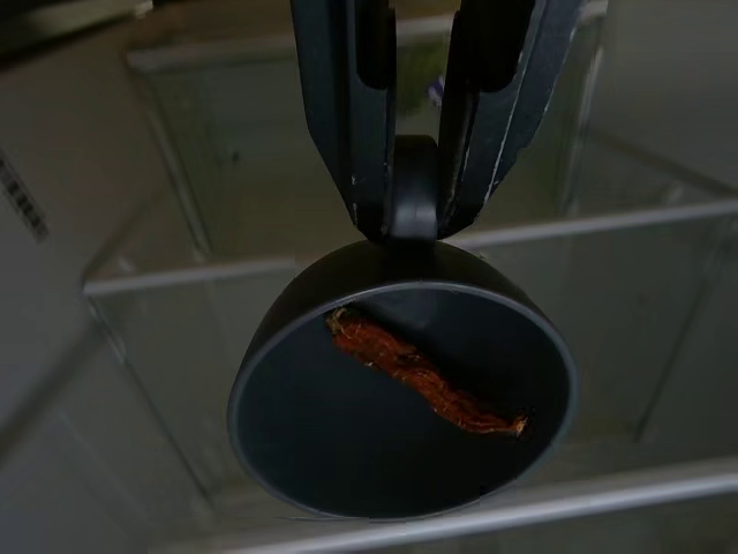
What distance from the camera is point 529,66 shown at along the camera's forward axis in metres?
0.064

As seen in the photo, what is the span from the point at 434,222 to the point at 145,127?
1.381ft

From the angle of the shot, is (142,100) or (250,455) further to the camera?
(142,100)

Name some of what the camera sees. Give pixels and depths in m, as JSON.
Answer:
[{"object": "reddish strip", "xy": [420, 375], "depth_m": 0.161}]

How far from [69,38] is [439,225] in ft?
1.202

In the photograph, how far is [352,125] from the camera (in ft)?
0.226

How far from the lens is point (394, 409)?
178mm

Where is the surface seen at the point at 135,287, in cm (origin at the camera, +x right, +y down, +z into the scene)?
(-14.8, 0.1, 28.7)

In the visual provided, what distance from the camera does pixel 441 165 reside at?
0.087 m

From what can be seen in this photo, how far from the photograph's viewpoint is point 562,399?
0.125 meters

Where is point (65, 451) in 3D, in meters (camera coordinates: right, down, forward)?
(-0.173, 0.094, 0.256)

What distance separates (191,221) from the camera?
0.506m

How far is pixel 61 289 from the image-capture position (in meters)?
0.270

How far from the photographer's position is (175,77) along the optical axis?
42.6 centimetres

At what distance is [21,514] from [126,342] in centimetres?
12.8

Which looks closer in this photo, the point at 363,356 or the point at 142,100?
the point at 363,356

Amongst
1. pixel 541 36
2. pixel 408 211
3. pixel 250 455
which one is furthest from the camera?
pixel 250 455

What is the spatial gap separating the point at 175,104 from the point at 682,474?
50.4cm
